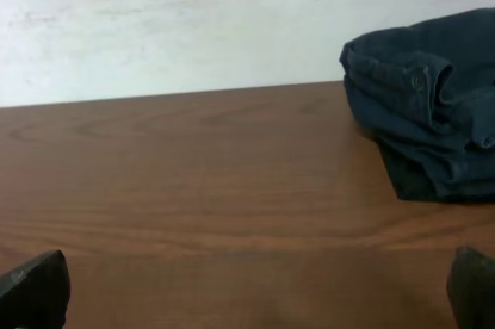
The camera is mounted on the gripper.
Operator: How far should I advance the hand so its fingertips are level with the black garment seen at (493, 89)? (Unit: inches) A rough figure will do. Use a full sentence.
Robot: Moving straight along its axis, the tool tip reaches the level of the black garment after 9 inches.
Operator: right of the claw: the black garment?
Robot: Yep.
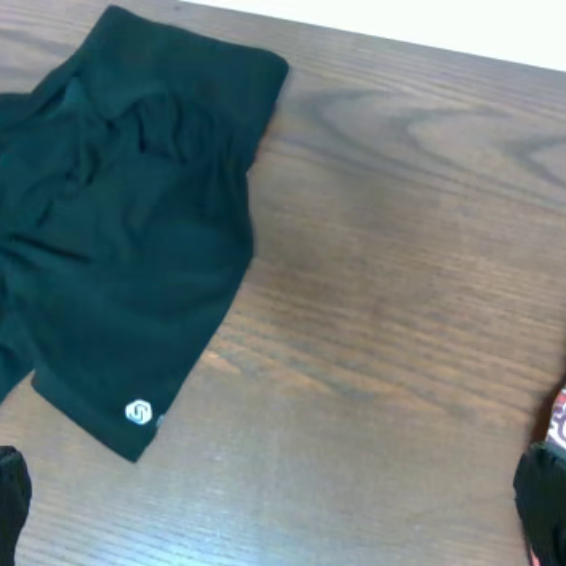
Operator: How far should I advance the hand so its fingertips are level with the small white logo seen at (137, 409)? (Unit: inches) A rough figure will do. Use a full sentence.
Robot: Moving straight along its axis, the tool tip reaches the level of the small white logo seen at (137, 409) after 9 inches.
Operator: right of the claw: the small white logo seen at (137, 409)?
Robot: Nope.
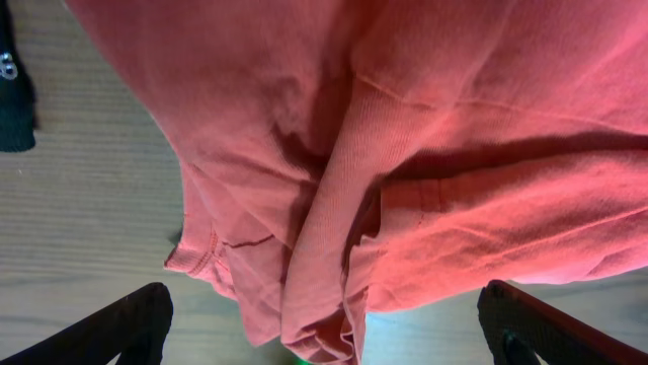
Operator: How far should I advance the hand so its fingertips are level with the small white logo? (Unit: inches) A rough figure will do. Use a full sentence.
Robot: Moving straight along its axis, the tool tip reaches the level of the small white logo after 2 inches.
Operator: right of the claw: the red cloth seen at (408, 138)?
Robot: Yep.
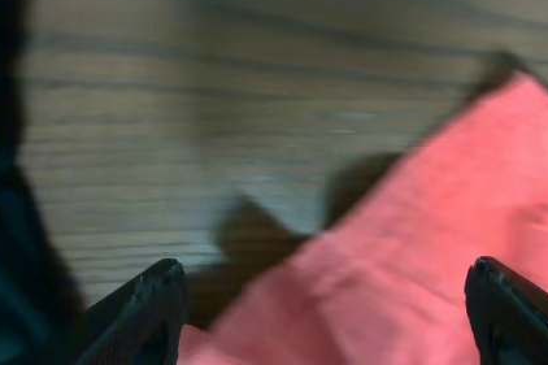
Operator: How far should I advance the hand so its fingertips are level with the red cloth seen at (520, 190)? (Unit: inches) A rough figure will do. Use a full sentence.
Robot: Moving straight along its axis, the tool tip reaches the level of the red cloth after 3 inches.
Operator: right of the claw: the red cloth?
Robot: Yep.
